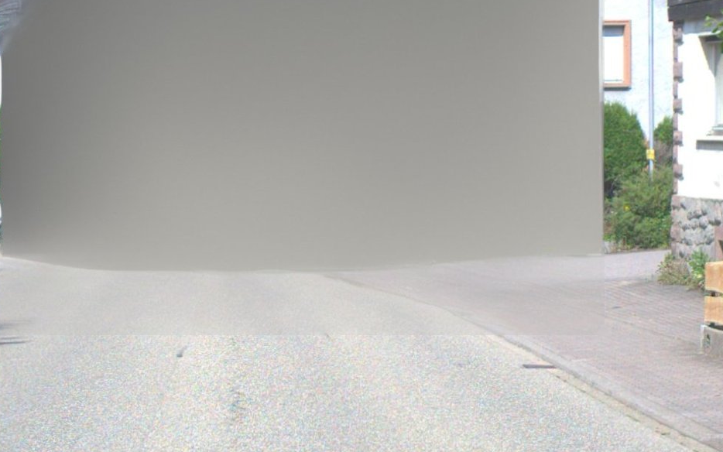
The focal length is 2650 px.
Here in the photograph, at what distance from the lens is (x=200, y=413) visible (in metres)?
19.1

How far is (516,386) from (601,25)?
47.4m

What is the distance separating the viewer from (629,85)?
2732 inches

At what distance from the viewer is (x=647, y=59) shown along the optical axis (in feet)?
229

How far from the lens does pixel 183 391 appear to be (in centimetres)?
2109

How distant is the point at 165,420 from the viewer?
1838cm

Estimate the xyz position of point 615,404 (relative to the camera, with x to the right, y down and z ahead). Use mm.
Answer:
(1972, 1380, 20728)

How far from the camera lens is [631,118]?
212 feet

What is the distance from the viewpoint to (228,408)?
19699 mm

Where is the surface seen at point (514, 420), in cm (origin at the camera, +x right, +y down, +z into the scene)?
(109, 138, 1894)

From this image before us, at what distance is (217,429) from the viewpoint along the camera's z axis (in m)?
17.8

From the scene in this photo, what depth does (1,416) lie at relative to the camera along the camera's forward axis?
19280 millimetres

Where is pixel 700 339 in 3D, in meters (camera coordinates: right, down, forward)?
(3.48, 1.16, 27.32)
